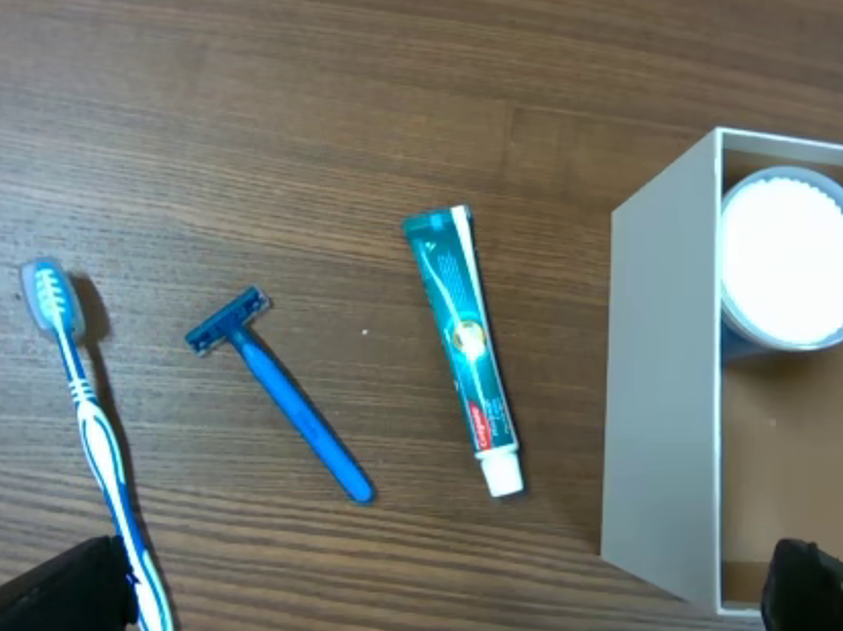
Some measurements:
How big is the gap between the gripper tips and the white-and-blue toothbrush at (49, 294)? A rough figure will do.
262 mm
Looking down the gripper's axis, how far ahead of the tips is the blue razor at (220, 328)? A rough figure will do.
207 mm
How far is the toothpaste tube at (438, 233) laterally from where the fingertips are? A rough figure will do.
Left: 6 mm
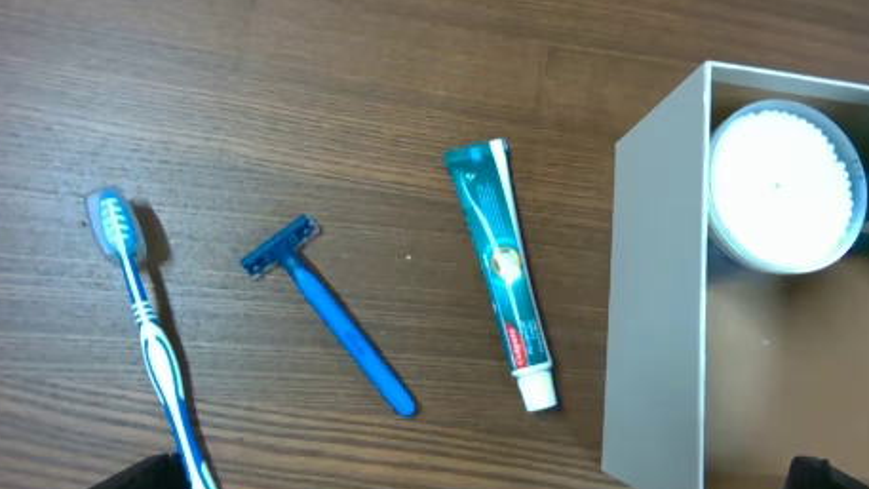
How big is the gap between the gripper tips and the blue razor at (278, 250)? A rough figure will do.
238 mm
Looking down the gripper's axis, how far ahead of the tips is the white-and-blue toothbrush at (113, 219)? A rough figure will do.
194 mm
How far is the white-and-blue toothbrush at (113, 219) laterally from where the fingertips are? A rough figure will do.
Left: 173 mm
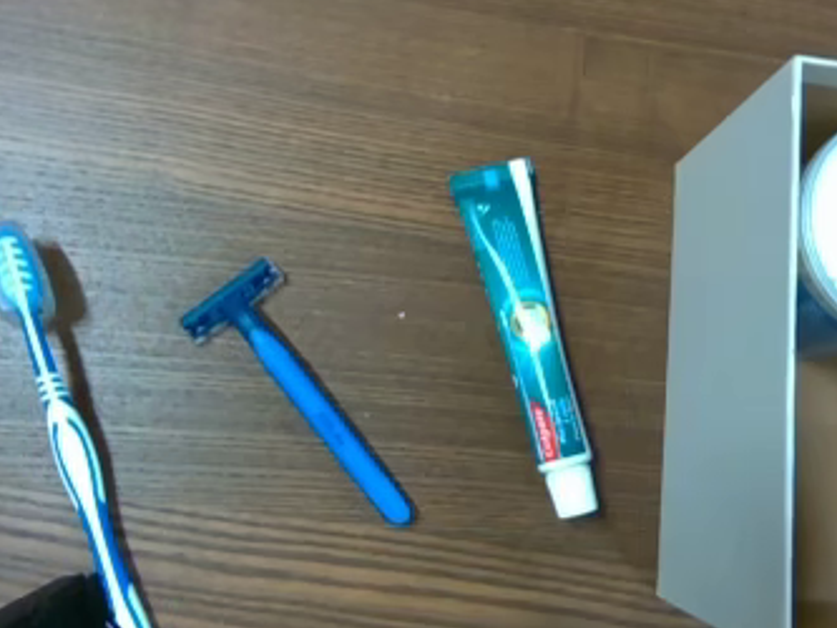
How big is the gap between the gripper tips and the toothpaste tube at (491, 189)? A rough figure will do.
252 mm
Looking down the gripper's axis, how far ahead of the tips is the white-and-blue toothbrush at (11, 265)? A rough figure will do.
194 mm
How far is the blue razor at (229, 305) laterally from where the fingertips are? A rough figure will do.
Left: 103 mm
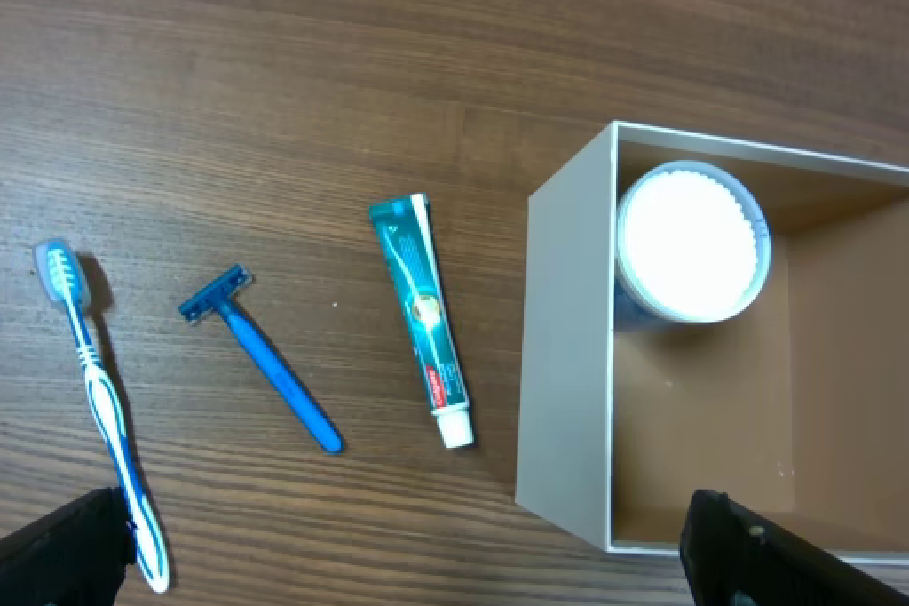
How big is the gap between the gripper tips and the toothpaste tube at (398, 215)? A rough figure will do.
252 mm
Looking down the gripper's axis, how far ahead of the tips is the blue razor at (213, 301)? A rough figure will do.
205 mm
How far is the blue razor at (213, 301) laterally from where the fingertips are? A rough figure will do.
Left: 103 mm
